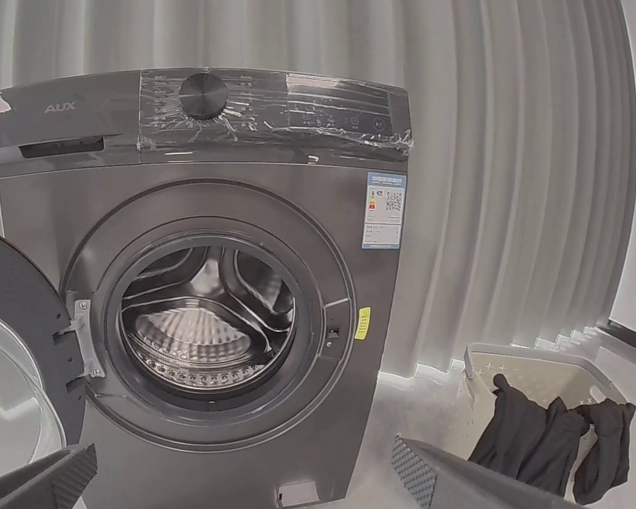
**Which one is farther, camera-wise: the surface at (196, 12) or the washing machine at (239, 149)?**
Farther: the surface at (196, 12)

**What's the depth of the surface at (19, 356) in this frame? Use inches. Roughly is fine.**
It's about 9 inches away.

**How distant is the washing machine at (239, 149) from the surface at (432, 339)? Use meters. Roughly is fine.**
About 1.08 meters, straight-line.

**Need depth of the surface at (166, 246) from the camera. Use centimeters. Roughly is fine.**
Approximately 38 centimeters.

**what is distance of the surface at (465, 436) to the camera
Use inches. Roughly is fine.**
The surface at (465, 436) sits about 24 inches away.

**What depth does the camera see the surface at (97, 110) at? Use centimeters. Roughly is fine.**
31 centimeters or so.

